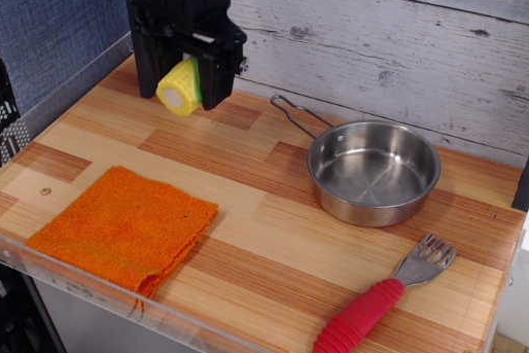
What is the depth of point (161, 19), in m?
0.466
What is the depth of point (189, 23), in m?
0.434
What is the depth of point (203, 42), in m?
0.456
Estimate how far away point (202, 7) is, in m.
0.435
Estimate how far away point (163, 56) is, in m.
0.480
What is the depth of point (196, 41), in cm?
45.7
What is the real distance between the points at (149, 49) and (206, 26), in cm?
5.9
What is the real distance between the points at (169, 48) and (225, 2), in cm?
6.2
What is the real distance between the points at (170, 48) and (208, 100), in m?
0.057
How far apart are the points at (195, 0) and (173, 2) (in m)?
0.016
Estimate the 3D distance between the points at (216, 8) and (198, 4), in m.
0.022
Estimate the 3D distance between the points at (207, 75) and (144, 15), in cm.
7.5
